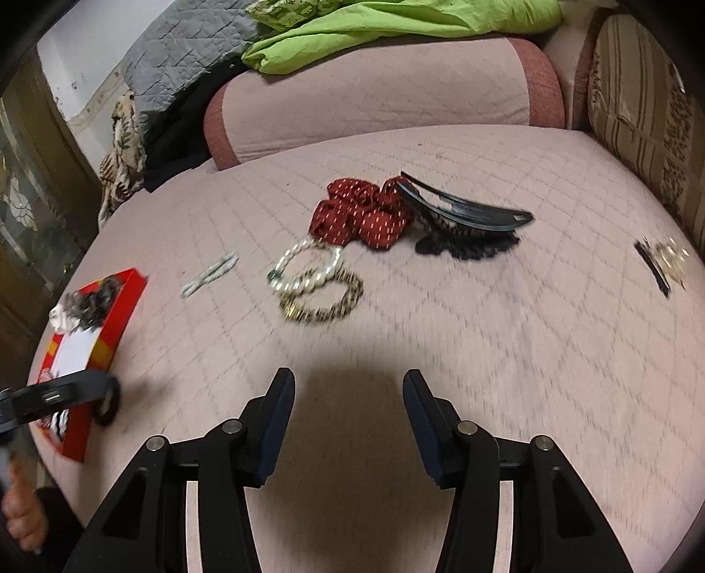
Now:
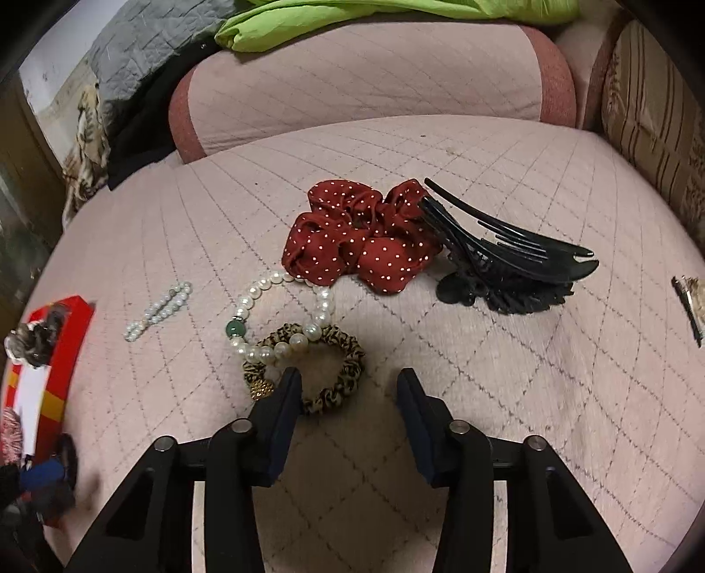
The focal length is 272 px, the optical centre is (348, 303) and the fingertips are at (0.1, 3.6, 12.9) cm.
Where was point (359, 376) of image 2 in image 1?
[358, 297]
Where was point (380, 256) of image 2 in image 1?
[374, 224]
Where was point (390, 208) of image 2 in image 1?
[382, 195]
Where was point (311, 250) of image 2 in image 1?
[329, 221]
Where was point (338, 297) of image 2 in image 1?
[347, 254]
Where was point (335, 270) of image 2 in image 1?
[344, 234]
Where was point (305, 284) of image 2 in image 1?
[325, 248]
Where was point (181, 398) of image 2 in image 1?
[228, 327]
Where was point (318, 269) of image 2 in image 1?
[333, 233]
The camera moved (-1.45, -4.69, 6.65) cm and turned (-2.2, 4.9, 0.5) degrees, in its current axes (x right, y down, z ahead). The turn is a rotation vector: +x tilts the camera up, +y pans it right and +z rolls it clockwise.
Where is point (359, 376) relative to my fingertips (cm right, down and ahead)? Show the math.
Match in image 1: (358, 297)
Lens distortion: small
Corrected for the turn = (358, 297) rotated by (2.2, -4.9, -0.5) degrees = (335, 287)
Disparity in y = 287 - 376 = -89 px
Pixels from centre = 287 - 303 = -16 px
Depth = (focal length * move down - pixels from centre * move ahead) / disparity = (272 * (-4.69) - (-16) * 6.65) / (-89) = (-1275.68 - (-106.4)) / (-89) = -1169.28 / (-89) = 13.1 cm
Right of the camera = (x - centre x) * depth / focal length = (359 - 348) * 13.1 / 272 = 0.5 cm
Down from the camera = (y - centre y) * depth / focal length = (376 - 303) * 13.1 / 272 = 3.5 cm
Offset = (right, down, depth) - fingertips = (0.5, 3.5, 13.1) - (0.1, 3.6, 12.9) = (0.4, -0.1, 0.2) cm
Between the fingers? yes
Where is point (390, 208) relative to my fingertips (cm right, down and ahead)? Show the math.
Match in image 1: (382, 195)
Lens distortion: small
Corrected for the turn = (382, 195) rotated by (2.2, -4.9, -0.5) degrees = (358, 183)
Disparity in x = 358 - 390 = -32 px
Pixels from centre = 358 - 348 = 10 px
Depth = (focal length * move right - pixels from centre * move ahead) / disparity = (272 * (-1.45) - 10 * 6.65) / (-32) = (-394.4 - 66.5) / (-32) = -460.9 / (-32) = 14.4 cm
Right of the camera ≈ 2.4 cm
Down from the camera ≈ -5.4 cm
Offset = (right, down, depth) - fingertips = (2.4, -5.4, 14.4) - (0.1, 3.6, 12.9) = (2.3, -9.0, 1.5) cm
Between the fingers? no
